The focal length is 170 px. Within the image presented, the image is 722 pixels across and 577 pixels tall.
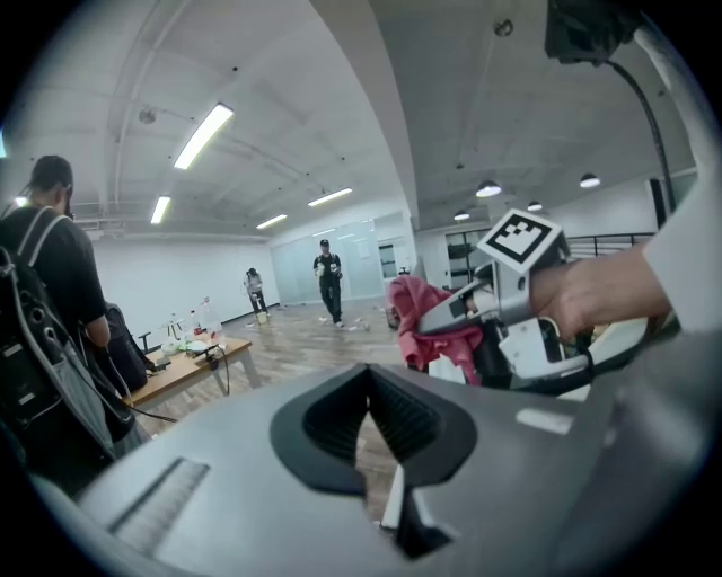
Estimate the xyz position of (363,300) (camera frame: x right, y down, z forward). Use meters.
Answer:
(0.053, 0.583, 4.666)

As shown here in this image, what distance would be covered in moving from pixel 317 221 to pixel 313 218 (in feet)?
0.70

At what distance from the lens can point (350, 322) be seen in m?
3.10

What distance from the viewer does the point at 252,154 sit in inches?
99.96

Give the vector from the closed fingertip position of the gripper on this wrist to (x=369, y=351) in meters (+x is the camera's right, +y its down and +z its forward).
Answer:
(0.084, 0.823, 1.862)

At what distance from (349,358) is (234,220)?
561.7cm

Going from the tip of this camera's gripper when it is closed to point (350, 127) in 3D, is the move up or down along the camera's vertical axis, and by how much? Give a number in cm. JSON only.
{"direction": "up", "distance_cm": 283.2}

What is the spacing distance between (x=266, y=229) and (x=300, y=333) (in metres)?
4.68

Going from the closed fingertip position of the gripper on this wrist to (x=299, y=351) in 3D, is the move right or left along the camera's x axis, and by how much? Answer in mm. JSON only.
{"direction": "left", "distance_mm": 899}

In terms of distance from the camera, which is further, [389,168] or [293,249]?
[293,249]

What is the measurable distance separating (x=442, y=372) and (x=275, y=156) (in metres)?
4.40

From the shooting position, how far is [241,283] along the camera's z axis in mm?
4902

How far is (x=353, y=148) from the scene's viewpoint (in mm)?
3093

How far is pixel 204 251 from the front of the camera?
12.638 feet

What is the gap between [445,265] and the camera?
685.4 centimetres

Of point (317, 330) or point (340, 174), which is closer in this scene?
point (317, 330)

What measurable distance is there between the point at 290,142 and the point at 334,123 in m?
0.91

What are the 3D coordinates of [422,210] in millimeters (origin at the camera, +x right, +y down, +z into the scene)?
(2484, -2845, 6473)

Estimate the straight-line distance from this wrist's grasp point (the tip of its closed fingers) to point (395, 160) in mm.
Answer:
1992

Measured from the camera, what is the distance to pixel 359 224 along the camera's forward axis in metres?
4.83

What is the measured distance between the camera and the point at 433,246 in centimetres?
687.9

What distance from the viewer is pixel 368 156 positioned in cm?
342.6

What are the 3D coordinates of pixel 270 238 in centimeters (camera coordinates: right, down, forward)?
(-344.5, -154.4, 584.4)

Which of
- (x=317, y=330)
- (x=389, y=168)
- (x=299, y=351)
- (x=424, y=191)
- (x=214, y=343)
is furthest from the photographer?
(x=424, y=191)

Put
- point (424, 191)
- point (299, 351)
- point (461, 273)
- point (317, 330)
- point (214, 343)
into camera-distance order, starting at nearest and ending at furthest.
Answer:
point (214, 343) → point (299, 351) → point (317, 330) → point (424, 191) → point (461, 273)

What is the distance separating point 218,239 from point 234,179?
2151mm
